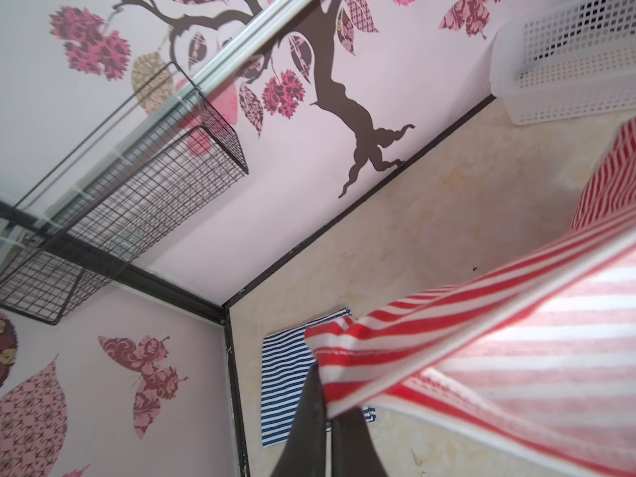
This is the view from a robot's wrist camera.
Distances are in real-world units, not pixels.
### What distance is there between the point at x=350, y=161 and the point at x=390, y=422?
I'd say 50.9 centimeters.

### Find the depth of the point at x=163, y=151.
Estimated at 45.9 centimeters.

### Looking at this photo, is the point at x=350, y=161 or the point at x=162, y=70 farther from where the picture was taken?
That's the point at x=350, y=161.

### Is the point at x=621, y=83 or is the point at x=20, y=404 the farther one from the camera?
The point at x=621, y=83 is more distant.

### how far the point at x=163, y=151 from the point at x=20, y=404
Roughly 37.0 centimeters in a straight line.

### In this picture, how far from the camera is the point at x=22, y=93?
Close to 37.4 centimeters.

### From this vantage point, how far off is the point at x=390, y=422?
The depth is 42.8 centimeters.

